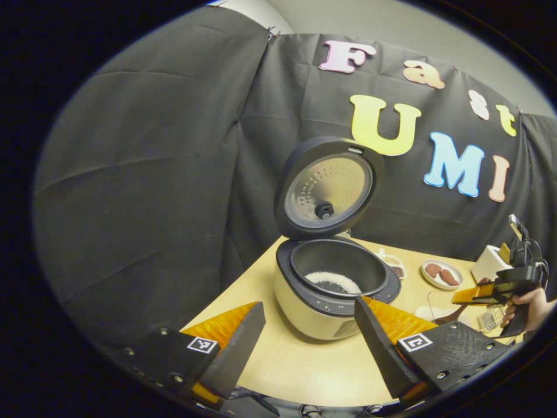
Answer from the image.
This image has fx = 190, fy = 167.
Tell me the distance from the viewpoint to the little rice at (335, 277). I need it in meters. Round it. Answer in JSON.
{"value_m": 0.47}

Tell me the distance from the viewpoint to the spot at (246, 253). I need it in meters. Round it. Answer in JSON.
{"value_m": 1.15}

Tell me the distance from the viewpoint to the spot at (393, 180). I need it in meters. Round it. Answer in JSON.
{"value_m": 0.76}

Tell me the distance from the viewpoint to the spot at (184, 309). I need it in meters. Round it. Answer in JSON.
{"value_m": 0.76}

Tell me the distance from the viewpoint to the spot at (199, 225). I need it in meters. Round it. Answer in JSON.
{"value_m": 0.83}

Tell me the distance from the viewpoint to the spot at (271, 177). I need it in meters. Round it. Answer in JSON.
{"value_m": 0.95}

